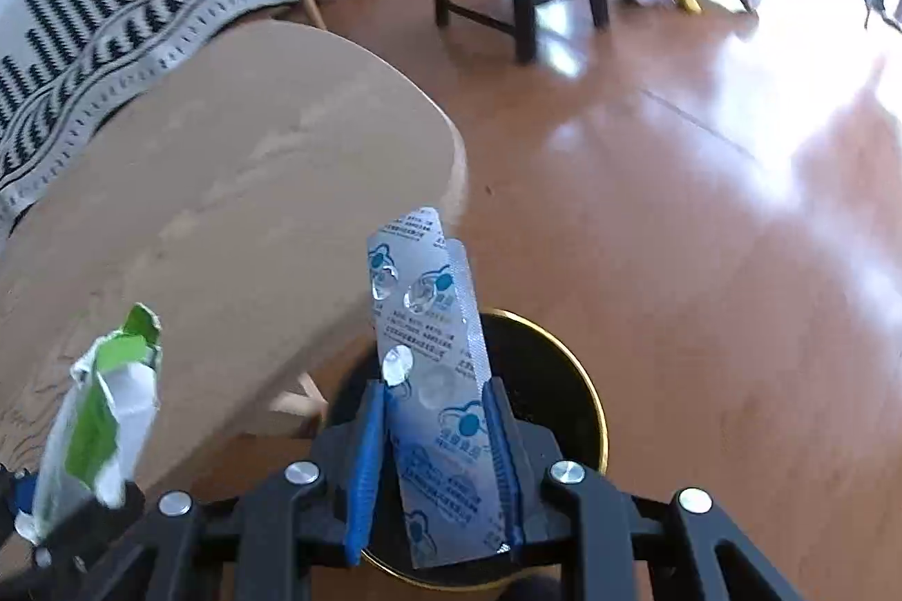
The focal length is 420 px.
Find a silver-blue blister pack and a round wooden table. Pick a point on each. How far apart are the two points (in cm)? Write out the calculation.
Silver-blue blister pack: pixel (440, 418), depth ≈ 10.2 cm
Round wooden table: pixel (213, 197), depth ≈ 25.2 cm
Difference in the image plane ≈ 17.7 cm
Depth difference = 25.2 − 10.2 = 15.0 cm
Distance = √(difference in the image plane² + depth difference²) = √(17.7² + 15.0²) = 23.2 cm
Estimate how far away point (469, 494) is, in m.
0.091
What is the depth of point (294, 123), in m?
0.268
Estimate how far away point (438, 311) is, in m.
0.118
